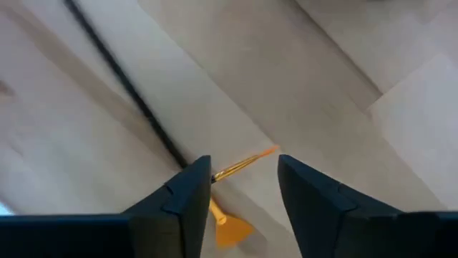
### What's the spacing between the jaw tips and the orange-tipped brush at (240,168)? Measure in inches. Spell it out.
one inch

